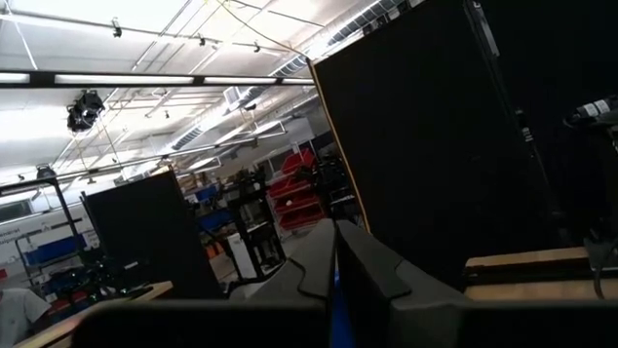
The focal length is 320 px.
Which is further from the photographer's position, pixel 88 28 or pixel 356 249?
pixel 88 28

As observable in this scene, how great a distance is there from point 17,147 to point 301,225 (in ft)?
7.715

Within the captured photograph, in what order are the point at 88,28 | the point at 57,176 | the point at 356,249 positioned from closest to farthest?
the point at 356,249 → the point at 88,28 → the point at 57,176

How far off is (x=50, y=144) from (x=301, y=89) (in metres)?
2.227

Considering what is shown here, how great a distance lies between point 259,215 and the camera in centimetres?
221.9

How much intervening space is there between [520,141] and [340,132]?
1.994 ft

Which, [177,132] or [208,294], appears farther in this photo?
[177,132]

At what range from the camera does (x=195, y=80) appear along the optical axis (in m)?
2.070

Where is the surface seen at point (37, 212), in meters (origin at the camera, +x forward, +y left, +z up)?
(2.933, 2.536, -0.355)

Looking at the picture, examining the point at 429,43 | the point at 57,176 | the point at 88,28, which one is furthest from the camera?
the point at 57,176

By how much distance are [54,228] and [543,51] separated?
3806mm

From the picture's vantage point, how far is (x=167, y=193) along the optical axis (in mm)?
1949

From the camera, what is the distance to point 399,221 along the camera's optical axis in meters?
1.197

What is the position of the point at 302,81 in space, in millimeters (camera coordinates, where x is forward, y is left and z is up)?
(2946, 58, 862)

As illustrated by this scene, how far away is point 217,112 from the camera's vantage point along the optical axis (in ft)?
9.693

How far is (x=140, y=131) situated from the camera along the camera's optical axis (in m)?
2.889

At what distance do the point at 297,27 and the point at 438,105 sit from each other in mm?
1770

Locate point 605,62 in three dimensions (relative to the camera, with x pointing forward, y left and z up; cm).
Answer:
(81.1, -77.3, 28.9)

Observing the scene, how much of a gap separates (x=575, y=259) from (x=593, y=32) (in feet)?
1.946

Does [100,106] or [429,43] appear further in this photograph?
[100,106]

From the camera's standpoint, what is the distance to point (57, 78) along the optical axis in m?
1.452

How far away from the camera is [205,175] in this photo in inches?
113.70

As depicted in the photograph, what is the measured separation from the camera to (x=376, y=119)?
3.847ft
